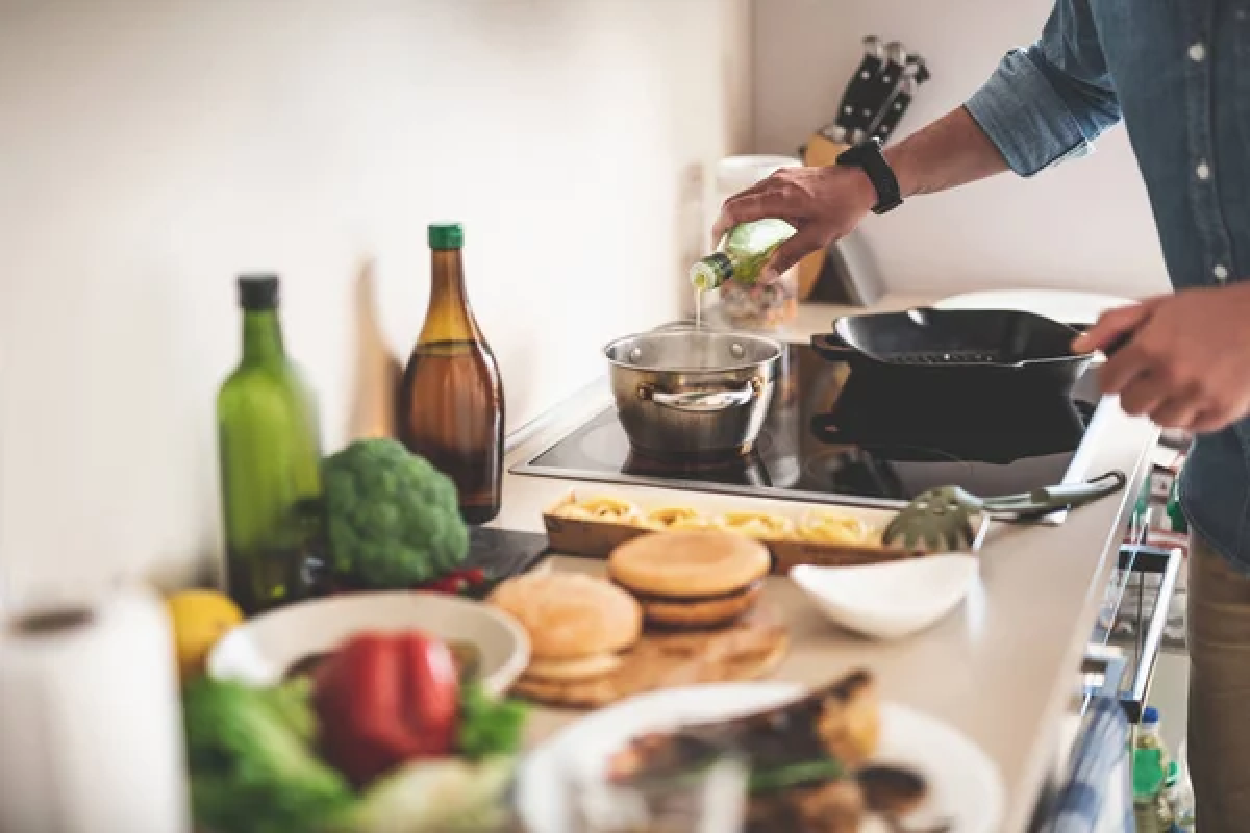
The brown glass bottle at pixel 455,386 measures 0.09 meters across.
Between the black frying pan and the brown glass bottle at pixel 455,386, the one lying at greater depth is the black frying pan.
The span of the brown glass bottle at pixel 455,386 along its longest direction is 0.27 meters.
The white plate at pixel 371,613 is at a depth of 1.79 meters.
The width across the green glass bottle at pixel 267,459 works out to 0.08 meters.
